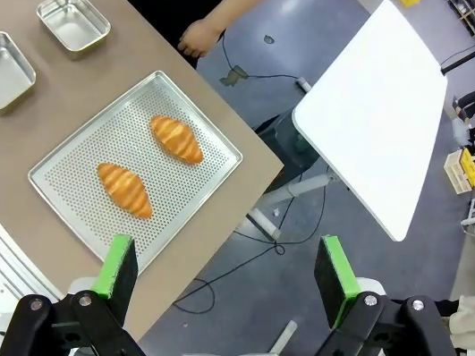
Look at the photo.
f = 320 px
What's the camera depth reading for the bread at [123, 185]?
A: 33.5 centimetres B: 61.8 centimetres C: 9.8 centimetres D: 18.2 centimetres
B

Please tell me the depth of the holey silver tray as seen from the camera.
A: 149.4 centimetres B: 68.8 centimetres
B

